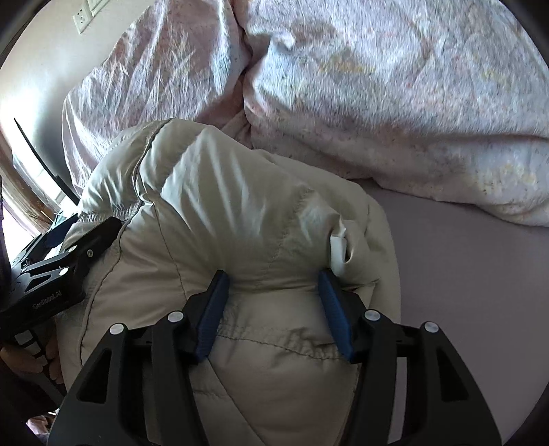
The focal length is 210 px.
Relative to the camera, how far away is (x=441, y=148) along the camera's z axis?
15.5 centimetres

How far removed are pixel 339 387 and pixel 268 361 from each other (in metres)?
0.036

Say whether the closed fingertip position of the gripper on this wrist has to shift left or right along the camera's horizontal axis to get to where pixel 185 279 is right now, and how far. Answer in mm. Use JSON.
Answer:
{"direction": "left", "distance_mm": 52}

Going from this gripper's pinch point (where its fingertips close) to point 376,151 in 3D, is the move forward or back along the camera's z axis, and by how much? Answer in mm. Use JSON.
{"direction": "forward", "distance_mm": 50}

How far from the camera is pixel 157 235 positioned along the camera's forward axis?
0.367ft

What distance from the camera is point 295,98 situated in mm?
172

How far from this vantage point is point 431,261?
15.5 cm

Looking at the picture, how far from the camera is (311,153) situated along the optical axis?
0.198 metres

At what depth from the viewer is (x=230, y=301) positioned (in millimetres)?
112

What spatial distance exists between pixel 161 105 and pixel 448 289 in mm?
373

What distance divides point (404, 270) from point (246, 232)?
14.5cm

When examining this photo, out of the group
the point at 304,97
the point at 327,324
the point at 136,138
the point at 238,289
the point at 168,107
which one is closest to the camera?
the point at 327,324

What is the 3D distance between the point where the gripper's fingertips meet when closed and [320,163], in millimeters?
130

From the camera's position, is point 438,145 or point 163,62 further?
point 163,62

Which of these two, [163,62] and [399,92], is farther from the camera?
[163,62]

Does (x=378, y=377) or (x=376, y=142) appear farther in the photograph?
(x=376, y=142)

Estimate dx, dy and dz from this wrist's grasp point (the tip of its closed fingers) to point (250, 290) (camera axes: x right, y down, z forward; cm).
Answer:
(-1.4, 0.1, -1.5)

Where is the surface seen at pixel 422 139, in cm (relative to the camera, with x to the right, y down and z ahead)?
(14.2, -8.0, 15.4)

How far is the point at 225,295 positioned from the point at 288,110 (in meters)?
0.171

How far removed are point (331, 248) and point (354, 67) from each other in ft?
0.530

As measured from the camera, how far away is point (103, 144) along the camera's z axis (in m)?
0.252

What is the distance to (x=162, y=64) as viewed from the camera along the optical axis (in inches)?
7.18

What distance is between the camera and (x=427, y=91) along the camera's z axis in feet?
0.383

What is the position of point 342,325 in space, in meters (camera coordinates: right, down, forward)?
(0.028, 0.041, 0.076)

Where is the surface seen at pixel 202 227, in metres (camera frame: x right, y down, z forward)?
(-0.039, 0.002, 0.110)

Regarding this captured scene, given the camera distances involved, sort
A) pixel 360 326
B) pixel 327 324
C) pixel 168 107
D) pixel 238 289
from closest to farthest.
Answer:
1. pixel 360 326
2. pixel 327 324
3. pixel 238 289
4. pixel 168 107

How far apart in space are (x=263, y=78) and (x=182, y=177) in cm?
14.2
